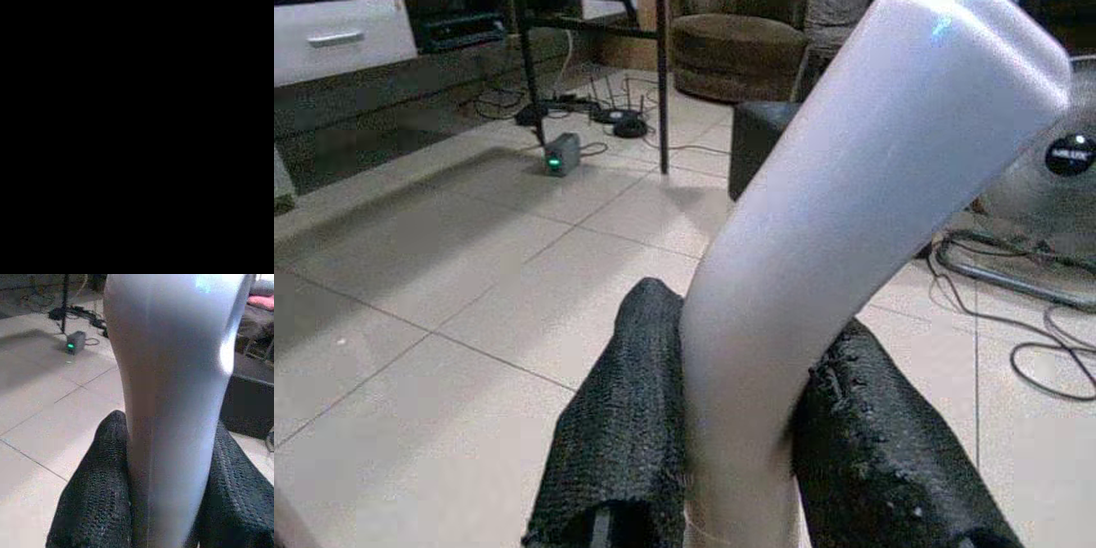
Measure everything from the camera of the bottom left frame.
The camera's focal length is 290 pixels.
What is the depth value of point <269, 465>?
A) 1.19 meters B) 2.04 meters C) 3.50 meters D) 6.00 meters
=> A) 1.19 meters
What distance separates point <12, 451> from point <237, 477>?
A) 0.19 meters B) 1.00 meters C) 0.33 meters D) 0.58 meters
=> B) 1.00 meters
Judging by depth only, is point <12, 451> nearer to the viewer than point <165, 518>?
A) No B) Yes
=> A) No
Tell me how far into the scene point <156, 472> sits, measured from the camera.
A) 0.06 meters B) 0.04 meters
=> A) 0.06 meters
